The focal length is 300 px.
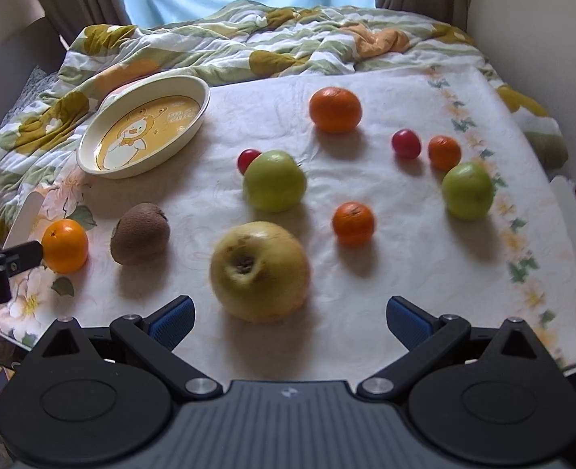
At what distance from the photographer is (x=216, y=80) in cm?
72.0

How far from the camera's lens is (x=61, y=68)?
78.0 centimetres

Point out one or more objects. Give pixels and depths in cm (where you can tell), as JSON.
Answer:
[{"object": "small tangerine", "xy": [353, 223], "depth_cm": 22.5}, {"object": "green apple", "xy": [274, 180], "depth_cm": 23.5}, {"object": "small red fruit", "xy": [249, 160]}, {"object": "large yellow apple", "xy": [259, 271], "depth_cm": 17.9}, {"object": "large tangerine", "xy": [335, 109], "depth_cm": 28.7}, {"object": "rumpled flowered quilt", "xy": [244, 40]}]

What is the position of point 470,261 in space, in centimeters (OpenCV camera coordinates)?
(15.4, 2.4, 22.0)

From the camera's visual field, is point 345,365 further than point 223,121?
No

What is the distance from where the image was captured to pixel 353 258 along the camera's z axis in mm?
236

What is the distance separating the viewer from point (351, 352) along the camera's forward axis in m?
0.197

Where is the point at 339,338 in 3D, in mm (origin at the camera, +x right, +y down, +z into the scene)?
(37, 74, 204)

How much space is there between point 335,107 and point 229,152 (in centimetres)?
12.3

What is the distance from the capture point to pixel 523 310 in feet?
0.616

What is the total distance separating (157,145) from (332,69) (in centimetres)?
47.8

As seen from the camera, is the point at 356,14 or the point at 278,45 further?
the point at 356,14

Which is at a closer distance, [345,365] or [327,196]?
[345,365]

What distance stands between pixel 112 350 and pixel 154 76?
88.2cm

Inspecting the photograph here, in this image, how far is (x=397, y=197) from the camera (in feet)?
0.862

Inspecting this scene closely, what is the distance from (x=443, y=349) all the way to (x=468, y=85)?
43.2 centimetres

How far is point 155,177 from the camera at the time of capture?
1.018ft

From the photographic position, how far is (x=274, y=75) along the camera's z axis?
0.695 m
